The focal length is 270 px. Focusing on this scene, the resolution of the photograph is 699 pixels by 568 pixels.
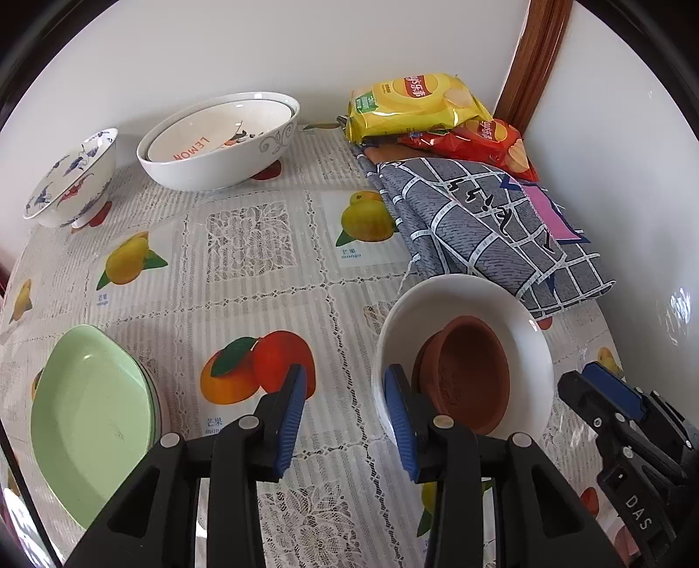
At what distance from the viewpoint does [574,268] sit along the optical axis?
22.2cm

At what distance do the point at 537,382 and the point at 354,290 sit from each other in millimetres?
153

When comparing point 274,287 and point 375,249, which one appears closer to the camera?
point 274,287

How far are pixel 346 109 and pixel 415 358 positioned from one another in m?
0.41

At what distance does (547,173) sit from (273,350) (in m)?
0.57

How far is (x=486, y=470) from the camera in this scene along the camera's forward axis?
6.3cm

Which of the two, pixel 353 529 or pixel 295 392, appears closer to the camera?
pixel 295 392

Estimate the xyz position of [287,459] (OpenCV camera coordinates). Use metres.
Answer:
(-0.018, 0.049, 0.074)

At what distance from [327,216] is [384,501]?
0.24 meters

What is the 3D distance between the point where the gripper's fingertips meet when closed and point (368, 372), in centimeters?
5.7

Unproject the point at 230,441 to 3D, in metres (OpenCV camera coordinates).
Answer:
(-0.034, 0.040, 0.067)

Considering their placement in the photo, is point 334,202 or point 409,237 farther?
point 334,202

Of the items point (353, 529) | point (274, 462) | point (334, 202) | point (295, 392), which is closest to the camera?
point (274, 462)

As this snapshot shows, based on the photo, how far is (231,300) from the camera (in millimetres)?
198

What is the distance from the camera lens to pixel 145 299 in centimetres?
18.9

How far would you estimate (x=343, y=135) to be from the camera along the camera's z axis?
0.34 m

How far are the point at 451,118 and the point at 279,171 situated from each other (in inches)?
8.65

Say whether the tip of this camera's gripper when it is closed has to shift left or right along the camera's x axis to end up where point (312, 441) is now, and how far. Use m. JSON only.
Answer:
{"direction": "left", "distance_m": 0.021}

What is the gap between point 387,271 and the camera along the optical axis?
0.23 meters

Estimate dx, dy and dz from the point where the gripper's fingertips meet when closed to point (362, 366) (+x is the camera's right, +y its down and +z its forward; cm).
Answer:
(1.2, 0.9, 5.5)

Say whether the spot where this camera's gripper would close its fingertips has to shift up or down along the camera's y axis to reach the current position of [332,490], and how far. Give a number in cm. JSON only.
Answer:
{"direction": "down", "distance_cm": 8.5}

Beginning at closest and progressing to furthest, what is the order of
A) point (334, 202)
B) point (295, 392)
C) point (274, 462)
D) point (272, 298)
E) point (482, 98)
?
point (274, 462) < point (295, 392) < point (272, 298) < point (334, 202) < point (482, 98)

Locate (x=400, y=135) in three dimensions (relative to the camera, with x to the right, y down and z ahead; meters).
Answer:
(0.076, -0.229, 0.309)

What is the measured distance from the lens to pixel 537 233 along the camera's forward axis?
236 millimetres

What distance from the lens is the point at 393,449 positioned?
6.28 inches

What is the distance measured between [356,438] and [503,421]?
0.324 ft

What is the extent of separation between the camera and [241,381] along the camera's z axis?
171 mm
